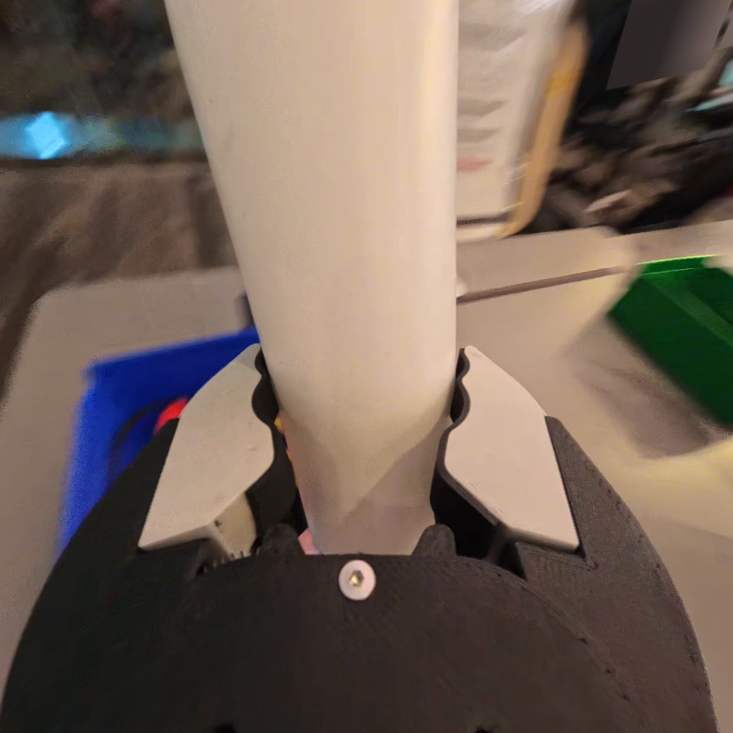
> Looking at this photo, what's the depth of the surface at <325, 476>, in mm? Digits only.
111
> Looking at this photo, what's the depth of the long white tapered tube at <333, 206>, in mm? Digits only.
69
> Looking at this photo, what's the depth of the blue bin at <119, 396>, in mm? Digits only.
316
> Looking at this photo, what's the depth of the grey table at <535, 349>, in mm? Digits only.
526
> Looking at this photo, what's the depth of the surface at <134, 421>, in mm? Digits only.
294
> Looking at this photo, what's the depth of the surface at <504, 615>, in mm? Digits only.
46
